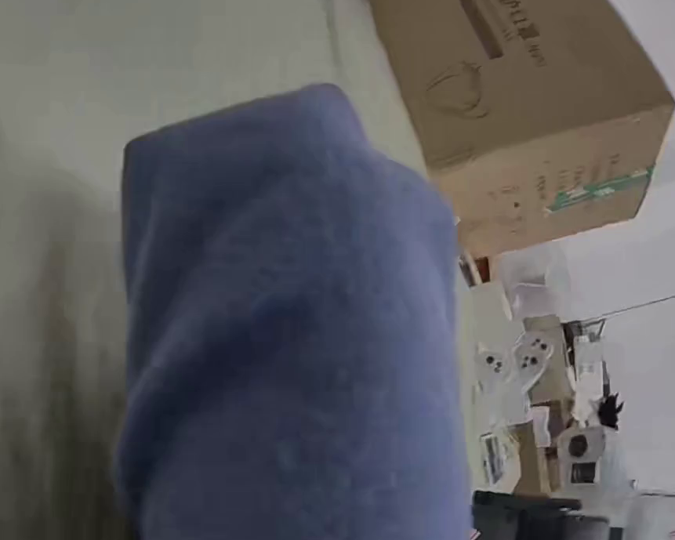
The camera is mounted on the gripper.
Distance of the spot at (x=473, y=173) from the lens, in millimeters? Around 805 mm.
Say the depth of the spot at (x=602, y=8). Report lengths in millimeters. The depth is 721 mm.
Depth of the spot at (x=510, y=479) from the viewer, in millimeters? 780 mm.
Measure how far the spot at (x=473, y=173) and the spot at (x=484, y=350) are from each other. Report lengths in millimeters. Around 325 mm.
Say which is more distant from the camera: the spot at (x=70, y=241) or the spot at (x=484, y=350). The spot at (x=484, y=350) sits farther back.
